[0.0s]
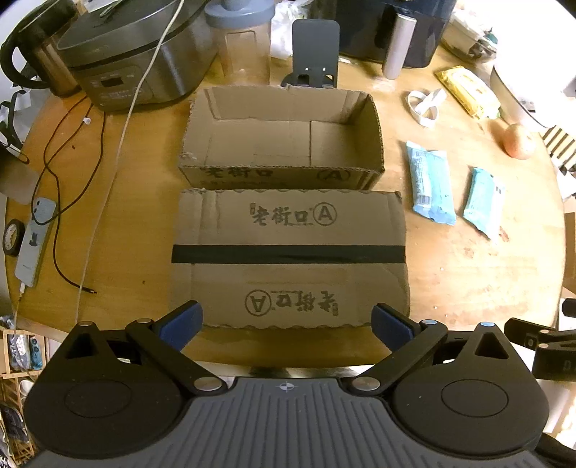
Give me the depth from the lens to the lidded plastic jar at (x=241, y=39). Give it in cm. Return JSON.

{"result_cm": 26.8}

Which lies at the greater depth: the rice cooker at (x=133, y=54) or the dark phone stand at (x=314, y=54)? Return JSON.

{"result": "dark phone stand"}

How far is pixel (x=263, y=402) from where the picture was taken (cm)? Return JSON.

{"result_cm": 5.3}

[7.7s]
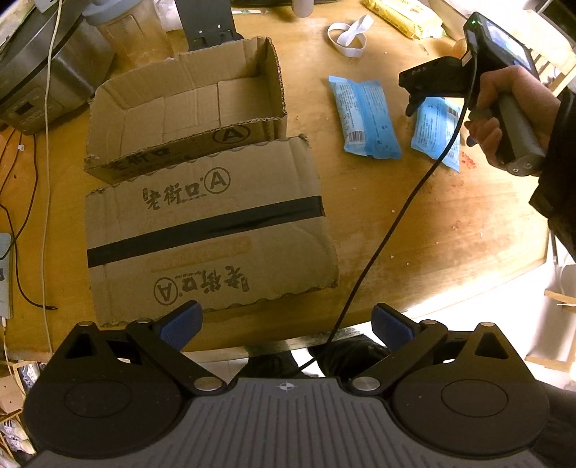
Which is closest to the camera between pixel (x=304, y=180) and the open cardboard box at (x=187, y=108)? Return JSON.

{"result": "pixel (x=304, y=180)"}

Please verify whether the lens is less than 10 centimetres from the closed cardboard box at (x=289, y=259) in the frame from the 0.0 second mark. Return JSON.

{"result": false}

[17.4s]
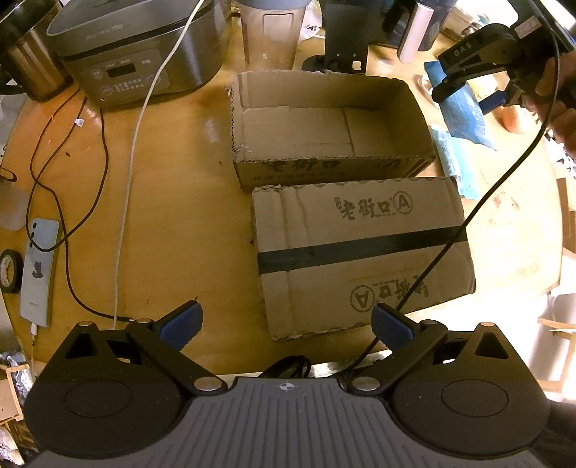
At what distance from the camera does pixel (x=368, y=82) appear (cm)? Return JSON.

{"result_cm": 30.3}

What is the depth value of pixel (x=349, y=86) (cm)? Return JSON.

{"result_cm": 31.1}

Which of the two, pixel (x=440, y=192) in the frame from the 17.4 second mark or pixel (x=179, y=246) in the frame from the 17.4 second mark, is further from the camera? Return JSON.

{"result": "pixel (x=179, y=246) in the frame from the 17.4 second mark"}

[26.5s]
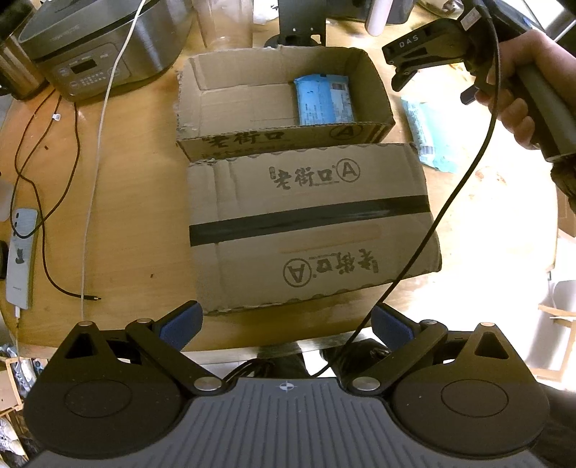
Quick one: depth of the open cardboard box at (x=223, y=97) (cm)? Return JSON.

{"result_cm": 32.4}

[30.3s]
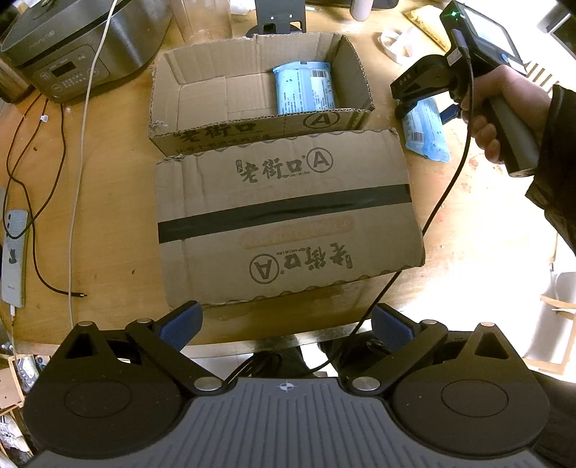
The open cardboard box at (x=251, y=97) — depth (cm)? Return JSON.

{"result_cm": 31.1}

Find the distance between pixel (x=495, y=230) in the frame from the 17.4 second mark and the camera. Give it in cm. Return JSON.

{"result_cm": 34.6}

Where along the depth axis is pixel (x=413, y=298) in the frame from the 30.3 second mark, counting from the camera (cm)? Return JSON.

{"result_cm": 29.7}

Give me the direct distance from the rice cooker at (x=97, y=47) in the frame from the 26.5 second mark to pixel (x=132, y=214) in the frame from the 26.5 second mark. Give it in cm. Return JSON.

{"result_cm": 22.6}

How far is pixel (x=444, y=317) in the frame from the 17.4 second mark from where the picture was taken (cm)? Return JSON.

{"result_cm": 31.1}

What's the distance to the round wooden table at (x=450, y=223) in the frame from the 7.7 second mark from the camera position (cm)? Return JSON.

{"result_cm": 30.1}

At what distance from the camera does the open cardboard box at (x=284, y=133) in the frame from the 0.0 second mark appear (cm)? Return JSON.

{"result_cm": 36.7}

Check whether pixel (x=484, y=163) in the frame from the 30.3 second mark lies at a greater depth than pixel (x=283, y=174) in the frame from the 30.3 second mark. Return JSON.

{"result": true}

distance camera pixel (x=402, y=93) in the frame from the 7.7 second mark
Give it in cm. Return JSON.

{"result_cm": 32.4}

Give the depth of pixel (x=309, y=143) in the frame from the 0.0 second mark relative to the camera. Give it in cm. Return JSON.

{"result_cm": 36.3}

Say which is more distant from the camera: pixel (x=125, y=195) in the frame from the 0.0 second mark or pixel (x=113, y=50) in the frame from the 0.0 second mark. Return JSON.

{"result": "pixel (x=125, y=195) in the frame from the 0.0 second mark"}

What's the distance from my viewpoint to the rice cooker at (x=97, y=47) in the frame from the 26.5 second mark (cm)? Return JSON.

{"result_cm": 19.5}

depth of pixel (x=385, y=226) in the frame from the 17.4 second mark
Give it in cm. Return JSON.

{"result_cm": 23.5}

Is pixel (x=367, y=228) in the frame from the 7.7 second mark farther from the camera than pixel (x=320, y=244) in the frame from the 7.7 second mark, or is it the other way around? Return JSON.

{"result": "pixel (x=367, y=228) in the frame from the 7.7 second mark"}

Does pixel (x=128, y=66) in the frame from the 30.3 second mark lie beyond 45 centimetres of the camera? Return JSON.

{"result": false}

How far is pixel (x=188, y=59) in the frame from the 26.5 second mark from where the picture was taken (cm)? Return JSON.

{"result_cm": 26.0}

